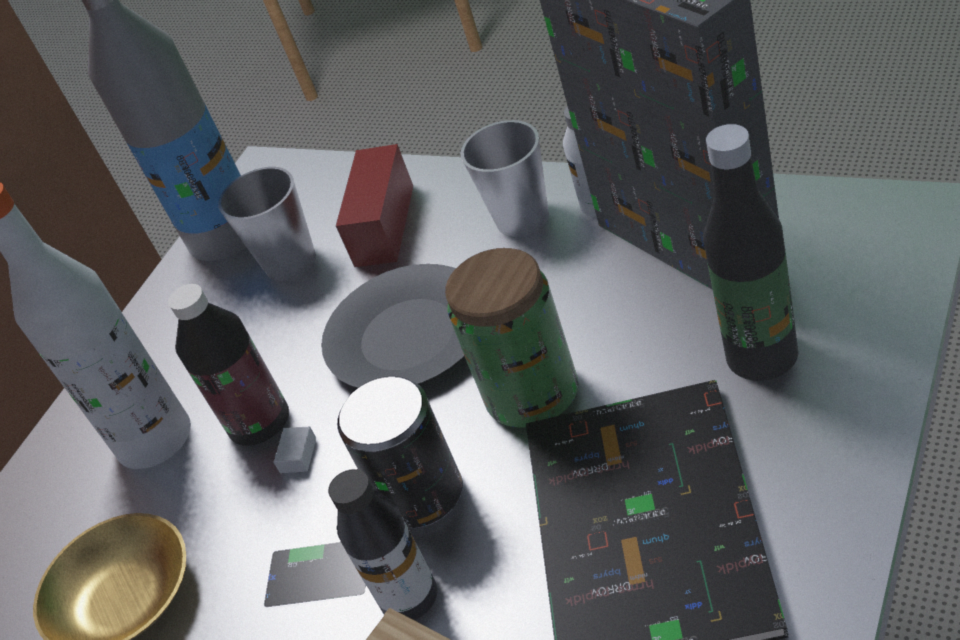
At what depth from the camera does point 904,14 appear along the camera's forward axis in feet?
8.019

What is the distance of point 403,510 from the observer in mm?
1006

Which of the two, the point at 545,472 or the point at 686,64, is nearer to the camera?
the point at 686,64

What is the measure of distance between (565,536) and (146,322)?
22.03 inches

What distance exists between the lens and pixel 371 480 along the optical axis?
988 millimetres

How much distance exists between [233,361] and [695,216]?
41.2cm

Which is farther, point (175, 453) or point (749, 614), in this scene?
point (175, 453)

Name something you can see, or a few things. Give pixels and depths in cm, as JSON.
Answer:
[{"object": "plate", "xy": [393, 328], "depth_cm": 119.7}]

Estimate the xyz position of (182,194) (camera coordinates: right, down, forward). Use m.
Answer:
(-0.304, -0.128, 1.289)

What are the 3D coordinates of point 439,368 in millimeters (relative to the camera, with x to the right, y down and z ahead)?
(-36, 43, 1126)

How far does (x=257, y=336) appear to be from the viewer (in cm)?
124.7

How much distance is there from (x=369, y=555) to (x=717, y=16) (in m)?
0.462

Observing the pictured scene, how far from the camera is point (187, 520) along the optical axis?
109.9 centimetres

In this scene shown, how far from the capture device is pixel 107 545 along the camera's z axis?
108.5 cm

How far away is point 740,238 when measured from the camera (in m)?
0.939

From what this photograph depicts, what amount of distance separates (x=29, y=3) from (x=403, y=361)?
9.241 feet

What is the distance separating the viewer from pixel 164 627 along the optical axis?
1024mm

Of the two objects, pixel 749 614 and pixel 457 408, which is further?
pixel 457 408
